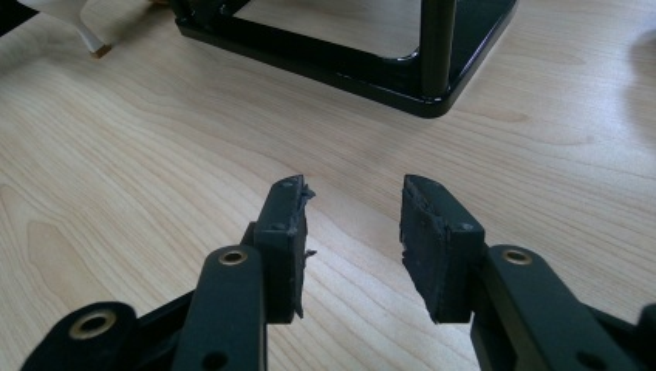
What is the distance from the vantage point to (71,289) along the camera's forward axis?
0.19m

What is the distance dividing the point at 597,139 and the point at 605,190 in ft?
0.10

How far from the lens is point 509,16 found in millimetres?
233

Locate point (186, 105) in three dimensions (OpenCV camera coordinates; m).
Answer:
(-0.109, -0.062, 0.260)

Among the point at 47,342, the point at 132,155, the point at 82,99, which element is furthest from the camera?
the point at 82,99

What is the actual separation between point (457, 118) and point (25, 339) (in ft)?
0.89

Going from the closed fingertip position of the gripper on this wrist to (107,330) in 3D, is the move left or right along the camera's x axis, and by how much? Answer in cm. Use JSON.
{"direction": "left", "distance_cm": 4.4}

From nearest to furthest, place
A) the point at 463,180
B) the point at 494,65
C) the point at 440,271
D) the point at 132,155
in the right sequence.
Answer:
1. the point at 440,271
2. the point at 463,180
3. the point at 494,65
4. the point at 132,155

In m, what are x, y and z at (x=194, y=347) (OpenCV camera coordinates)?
(-0.020, 0.024, 0.049)

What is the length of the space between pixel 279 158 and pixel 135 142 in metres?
0.12

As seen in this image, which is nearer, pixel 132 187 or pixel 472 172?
pixel 472 172

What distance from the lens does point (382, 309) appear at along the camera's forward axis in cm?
15.1

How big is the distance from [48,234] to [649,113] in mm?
361

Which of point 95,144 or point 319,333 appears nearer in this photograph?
point 319,333

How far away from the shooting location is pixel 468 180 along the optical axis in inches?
7.00

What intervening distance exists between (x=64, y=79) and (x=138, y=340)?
1.202 ft

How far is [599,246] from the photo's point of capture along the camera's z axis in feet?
0.48

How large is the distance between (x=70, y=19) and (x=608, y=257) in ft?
1.40

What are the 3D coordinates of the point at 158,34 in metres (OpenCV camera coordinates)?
(-0.167, -0.149, 0.331)

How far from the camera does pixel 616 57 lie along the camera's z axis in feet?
0.66

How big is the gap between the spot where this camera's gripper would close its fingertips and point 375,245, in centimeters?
6.3

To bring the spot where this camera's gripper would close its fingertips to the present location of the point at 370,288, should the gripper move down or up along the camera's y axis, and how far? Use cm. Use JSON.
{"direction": "down", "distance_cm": 4.2}

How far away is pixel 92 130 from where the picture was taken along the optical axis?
26.8 cm

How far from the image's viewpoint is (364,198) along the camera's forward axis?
0.605 feet

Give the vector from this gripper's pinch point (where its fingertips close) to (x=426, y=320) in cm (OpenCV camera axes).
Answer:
(3.4, 5.2, 3.3)

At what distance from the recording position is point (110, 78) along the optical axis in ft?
1.00

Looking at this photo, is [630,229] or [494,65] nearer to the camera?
[630,229]
